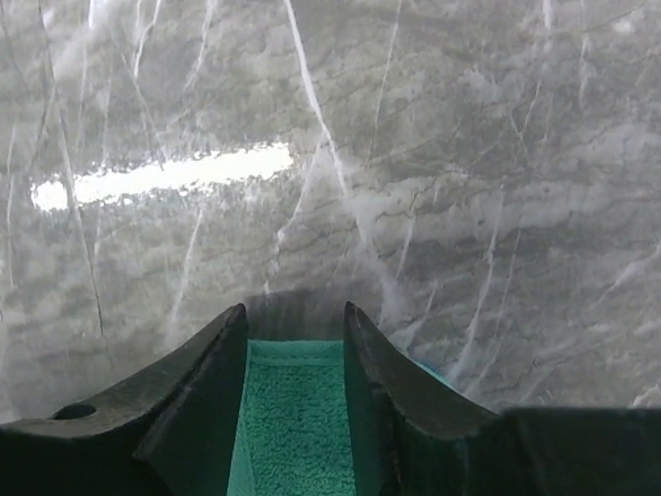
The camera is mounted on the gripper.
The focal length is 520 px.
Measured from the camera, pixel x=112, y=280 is 15.4 centimeters away.
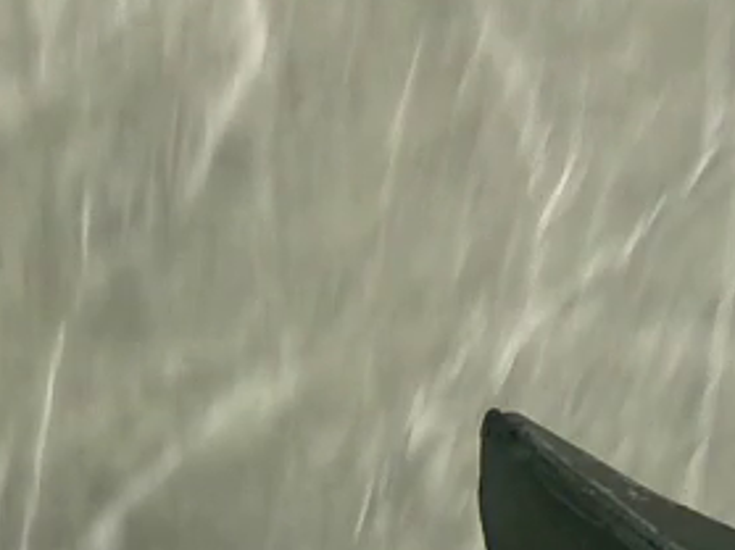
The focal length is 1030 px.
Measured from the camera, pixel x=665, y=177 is 50.2 centimeters away.
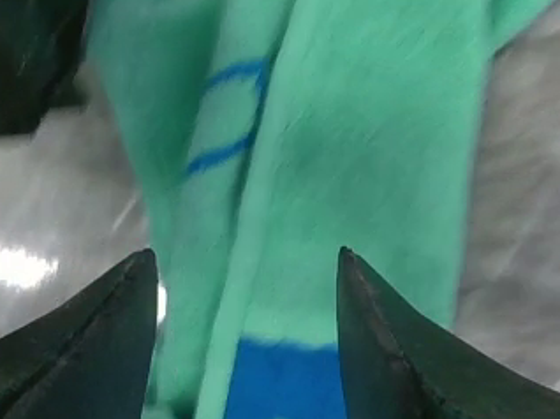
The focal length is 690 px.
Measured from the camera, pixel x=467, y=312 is 23.6 centimeters away.
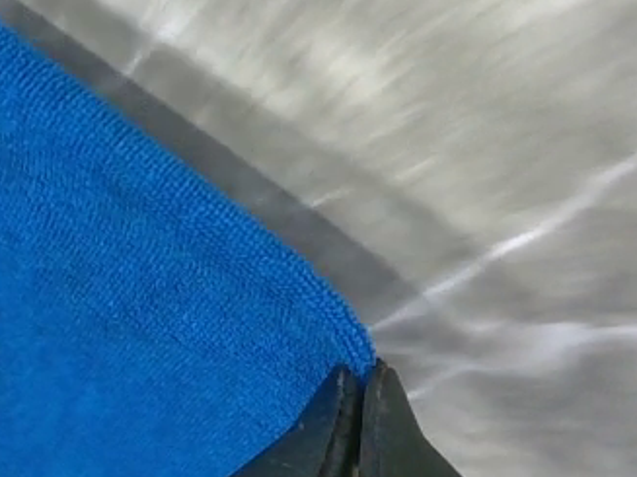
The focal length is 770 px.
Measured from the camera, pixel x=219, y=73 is 16.3 centimeters away.
